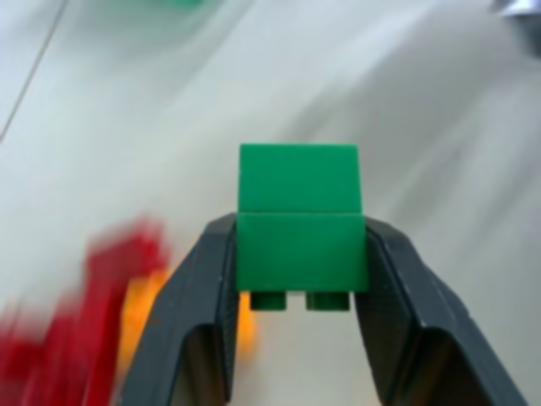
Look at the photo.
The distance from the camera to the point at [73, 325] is 162mm.
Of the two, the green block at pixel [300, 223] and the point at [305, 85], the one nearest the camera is the green block at pixel [300, 223].
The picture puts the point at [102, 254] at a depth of 201mm.
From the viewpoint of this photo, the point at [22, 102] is 304mm away.
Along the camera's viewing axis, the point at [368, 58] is 256mm out.
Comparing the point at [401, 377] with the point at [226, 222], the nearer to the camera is the point at [401, 377].
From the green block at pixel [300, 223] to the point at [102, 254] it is 163mm.
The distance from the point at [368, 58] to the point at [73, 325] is 261mm.
